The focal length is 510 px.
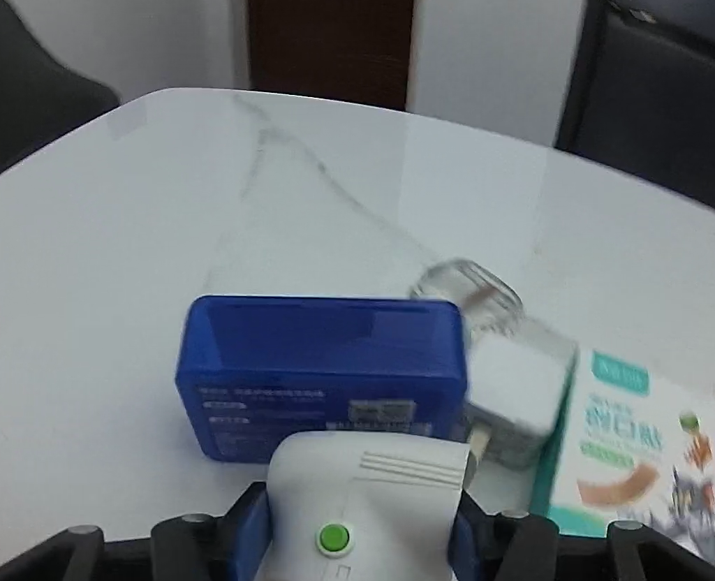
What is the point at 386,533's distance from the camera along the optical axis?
11.0 centimetres

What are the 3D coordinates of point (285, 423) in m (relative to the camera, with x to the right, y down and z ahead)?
(-0.023, 0.043, 0.164)

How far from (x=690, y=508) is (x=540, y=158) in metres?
0.33

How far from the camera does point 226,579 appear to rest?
87 mm

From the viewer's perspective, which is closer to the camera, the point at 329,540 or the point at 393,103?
the point at 329,540

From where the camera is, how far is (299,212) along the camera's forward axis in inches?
12.64

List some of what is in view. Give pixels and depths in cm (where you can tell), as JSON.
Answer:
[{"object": "white plug adapter", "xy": [369, 509], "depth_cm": 11.2}, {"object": "clear jar", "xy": [470, 292]}]

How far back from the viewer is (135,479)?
178 millimetres

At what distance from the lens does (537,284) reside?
0.28 m

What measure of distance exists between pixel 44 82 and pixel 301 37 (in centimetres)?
132.2

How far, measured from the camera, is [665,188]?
1054 mm

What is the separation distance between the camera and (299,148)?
0.39 metres

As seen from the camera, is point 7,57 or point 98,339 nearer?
point 98,339

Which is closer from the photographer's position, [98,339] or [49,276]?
[98,339]

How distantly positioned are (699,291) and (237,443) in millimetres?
293

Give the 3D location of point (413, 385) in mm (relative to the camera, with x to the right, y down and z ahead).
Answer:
(16, 28, 152)

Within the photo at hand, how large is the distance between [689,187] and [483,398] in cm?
114.8

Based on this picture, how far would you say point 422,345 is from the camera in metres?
0.16
